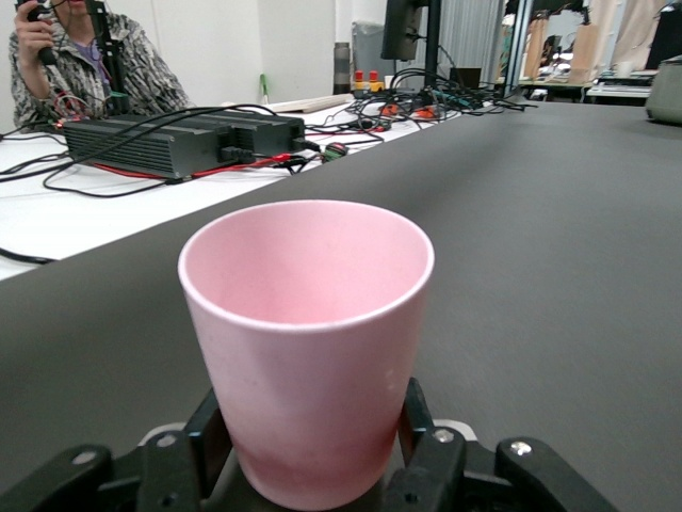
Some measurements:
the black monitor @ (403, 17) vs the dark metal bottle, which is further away The dark metal bottle.
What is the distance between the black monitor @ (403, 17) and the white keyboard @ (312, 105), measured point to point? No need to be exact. 36 cm.
